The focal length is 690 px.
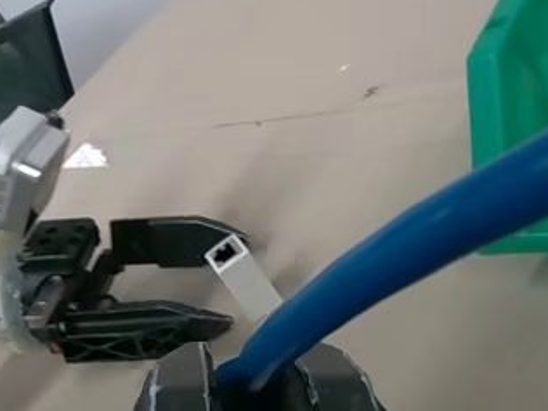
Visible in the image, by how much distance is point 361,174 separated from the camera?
1.136 ft

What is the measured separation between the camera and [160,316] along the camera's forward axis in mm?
296

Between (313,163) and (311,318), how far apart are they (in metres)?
0.31

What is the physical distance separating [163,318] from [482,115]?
15.4 cm

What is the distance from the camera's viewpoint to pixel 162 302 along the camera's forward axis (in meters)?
0.30

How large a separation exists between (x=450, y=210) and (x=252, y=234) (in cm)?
29.1

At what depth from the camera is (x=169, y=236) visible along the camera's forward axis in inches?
13.49

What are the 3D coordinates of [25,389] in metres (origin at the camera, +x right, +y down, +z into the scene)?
(-0.135, 0.099, 0.351)

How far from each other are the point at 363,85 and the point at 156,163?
0.16 m

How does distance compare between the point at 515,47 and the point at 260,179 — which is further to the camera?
the point at 260,179

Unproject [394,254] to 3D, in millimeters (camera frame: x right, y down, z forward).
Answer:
(11, 5, 67)

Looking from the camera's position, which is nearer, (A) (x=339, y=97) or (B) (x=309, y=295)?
(B) (x=309, y=295)

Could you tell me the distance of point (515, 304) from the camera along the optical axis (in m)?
0.24

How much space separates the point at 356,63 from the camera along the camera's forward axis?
0.45 meters

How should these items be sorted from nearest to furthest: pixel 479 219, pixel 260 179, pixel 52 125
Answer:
pixel 479 219 → pixel 52 125 → pixel 260 179

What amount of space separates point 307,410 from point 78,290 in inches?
10.41

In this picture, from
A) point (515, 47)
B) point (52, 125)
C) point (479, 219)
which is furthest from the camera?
point (52, 125)

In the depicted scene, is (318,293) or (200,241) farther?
(200,241)

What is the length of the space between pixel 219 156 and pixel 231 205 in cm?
6.5

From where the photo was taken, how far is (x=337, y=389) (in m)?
0.08

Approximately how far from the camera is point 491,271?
0.25m

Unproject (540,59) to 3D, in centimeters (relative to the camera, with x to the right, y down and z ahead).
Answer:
(8.3, -4.5, 23.5)

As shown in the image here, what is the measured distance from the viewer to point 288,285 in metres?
0.31
